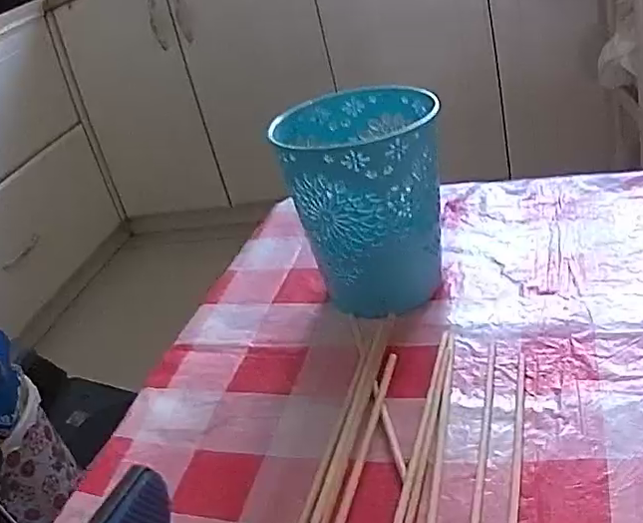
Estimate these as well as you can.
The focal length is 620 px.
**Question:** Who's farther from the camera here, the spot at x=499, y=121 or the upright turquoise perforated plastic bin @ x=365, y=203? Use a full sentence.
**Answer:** Between the spot at x=499, y=121 and the upright turquoise perforated plastic bin @ x=365, y=203, the greater distance from the camera belongs to the spot at x=499, y=121.

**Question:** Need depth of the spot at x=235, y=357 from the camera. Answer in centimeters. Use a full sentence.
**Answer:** The estimated depth of the spot at x=235, y=357 from the camera is 50.4 centimeters.

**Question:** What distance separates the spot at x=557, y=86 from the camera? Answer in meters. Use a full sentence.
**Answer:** From the lens, the spot at x=557, y=86 is about 1.206 meters away.

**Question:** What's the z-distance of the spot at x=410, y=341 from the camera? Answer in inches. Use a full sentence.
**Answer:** The spot at x=410, y=341 appears at a camera distance of 18.5 inches.

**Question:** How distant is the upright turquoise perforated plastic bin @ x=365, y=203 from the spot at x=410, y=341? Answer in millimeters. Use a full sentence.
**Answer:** The segment joining the spot at x=410, y=341 and the upright turquoise perforated plastic bin @ x=365, y=203 has a length of 114 millimeters.

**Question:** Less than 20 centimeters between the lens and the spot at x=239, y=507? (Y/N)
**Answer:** N

